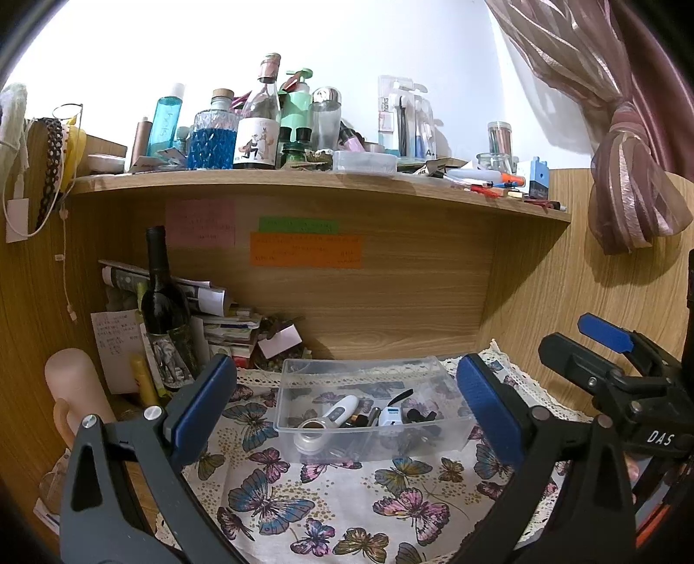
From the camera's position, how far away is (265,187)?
0.897 feet

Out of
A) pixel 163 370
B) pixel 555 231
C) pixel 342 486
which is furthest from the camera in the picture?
pixel 555 231

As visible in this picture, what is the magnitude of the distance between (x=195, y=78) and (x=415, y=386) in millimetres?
762

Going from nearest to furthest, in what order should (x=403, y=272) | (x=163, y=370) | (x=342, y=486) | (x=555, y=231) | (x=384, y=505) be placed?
1. (x=384, y=505)
2. (x=342, y=486)
3. (x=163, y=370)
4. (x=555, y=231)
5. (x=403, y=272)

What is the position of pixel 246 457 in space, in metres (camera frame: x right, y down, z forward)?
(-0.132, 0.232, 0.275)

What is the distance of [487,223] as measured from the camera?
536 mm

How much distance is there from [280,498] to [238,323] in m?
0.27

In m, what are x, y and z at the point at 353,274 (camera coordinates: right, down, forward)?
(0.011, -0.012, 0.513)

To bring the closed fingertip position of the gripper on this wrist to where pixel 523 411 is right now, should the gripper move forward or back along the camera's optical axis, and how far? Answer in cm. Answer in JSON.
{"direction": "back", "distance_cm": 6.6}

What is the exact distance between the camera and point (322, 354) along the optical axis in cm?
54.3

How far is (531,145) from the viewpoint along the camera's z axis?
0.44m

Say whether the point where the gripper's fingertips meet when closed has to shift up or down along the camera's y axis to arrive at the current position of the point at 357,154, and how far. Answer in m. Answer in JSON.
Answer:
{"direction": "up", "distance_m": 0.155}

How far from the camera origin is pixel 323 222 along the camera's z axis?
18.74 inches

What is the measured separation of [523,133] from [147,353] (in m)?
0.86

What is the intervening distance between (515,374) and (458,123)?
1.820 feet

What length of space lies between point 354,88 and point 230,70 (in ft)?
0.85

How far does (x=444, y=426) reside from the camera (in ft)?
0.94

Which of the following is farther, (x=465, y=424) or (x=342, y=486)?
(x=465, y=424)

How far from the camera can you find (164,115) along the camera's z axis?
0.27 meters

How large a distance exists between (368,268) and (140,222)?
0.47 metres

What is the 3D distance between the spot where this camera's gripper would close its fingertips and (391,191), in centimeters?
19.5

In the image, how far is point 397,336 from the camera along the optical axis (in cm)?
56.7

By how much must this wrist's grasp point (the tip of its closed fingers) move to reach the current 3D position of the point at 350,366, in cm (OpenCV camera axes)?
(0.5, 11.0, 30.3)

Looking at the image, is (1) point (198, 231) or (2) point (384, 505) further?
(1) point (198, 231)

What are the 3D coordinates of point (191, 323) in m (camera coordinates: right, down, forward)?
(-0.225, 0.062, 0.337)

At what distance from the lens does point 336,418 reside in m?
0.35

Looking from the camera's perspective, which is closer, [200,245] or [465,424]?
[465,424]
